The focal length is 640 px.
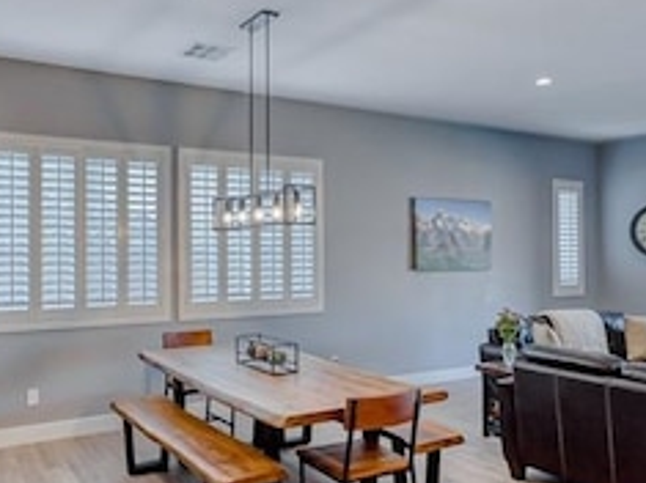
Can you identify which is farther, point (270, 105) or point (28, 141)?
point (270, 105)

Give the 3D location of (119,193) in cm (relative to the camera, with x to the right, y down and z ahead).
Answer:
(-170, -39, 514)

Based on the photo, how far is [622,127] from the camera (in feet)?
26.0

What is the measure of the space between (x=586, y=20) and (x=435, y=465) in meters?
2.98

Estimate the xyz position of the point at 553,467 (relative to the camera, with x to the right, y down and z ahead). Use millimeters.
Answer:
(1394, 1411, 4064)

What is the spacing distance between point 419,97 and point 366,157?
839 millimetres

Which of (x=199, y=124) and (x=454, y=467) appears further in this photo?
(x=199, y=124)

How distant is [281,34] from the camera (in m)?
4.36

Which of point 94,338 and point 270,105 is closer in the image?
point 94,338

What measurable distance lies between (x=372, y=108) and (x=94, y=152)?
2937 mm

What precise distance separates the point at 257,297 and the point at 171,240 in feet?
3.24

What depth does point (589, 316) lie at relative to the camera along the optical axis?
6.18 metres

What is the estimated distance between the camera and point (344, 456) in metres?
3.22

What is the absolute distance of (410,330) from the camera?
23.2ft

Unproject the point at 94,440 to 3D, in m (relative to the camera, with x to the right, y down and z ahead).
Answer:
(-1.81, 1.56, 4.81)

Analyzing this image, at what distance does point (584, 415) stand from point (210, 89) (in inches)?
155

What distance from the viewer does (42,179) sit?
477 centimetres

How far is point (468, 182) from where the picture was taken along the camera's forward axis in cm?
763

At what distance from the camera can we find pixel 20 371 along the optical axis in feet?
15.3

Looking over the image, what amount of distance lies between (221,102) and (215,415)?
2782 mm

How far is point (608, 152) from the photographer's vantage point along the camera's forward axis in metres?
8.94
